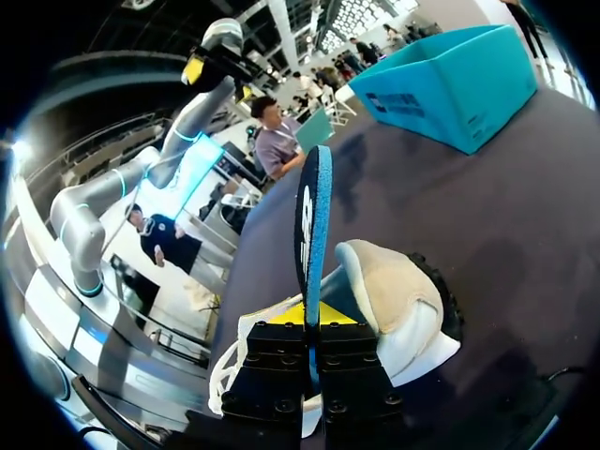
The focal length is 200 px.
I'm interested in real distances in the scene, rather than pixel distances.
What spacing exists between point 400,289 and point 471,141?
0.771 feet

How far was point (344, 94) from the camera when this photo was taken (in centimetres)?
173.6

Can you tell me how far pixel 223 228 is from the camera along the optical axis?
3.249 meters

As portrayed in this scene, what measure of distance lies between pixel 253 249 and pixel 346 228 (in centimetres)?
34.3

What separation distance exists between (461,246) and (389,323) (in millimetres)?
135

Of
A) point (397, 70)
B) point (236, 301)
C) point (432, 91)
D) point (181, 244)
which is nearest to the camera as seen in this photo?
point (432, 91)

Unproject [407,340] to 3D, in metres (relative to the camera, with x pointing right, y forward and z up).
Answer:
(0.046, 0.078, -0.054)

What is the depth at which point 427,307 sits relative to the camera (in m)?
0.080

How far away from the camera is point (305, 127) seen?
1.136 meters

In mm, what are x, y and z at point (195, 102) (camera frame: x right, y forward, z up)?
(-338, 404, 368)

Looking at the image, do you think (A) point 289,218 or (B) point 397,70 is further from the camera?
(A) point 289,218

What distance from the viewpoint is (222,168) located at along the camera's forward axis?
397.7cm

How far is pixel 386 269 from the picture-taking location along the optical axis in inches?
3.68

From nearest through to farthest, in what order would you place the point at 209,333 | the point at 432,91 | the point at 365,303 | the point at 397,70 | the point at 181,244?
the point at 365,303, the point at 432,91, the point at 397,70, the point at 181,244, the point at 209,333

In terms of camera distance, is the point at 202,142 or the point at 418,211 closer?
the point at 418,211

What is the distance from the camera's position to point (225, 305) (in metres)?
0.473

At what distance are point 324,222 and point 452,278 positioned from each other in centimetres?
14.6

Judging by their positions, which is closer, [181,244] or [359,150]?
[359,150]

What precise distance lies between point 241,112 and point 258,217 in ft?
20.316

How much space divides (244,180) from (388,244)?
4442 millimetres

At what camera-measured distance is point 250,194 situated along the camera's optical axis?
360.7cm

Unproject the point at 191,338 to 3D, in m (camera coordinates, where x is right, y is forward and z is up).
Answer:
(-1.697, 2.072, -1.516)

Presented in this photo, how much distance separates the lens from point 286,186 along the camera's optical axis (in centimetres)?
70.5
